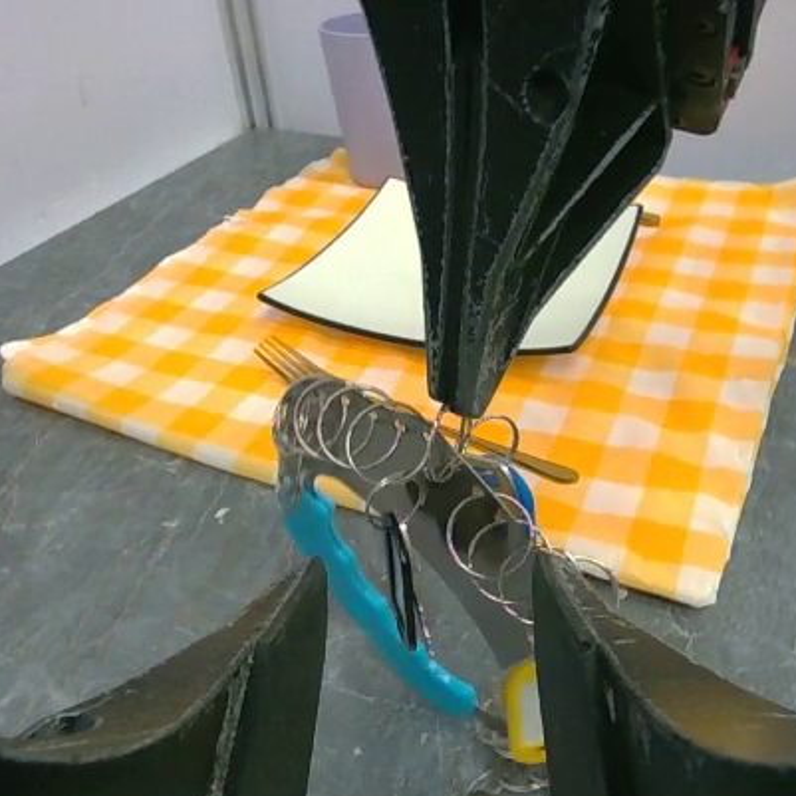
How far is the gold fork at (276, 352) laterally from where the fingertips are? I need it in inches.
left by 4.0 in
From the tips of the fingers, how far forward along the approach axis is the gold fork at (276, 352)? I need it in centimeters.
29.2 cm
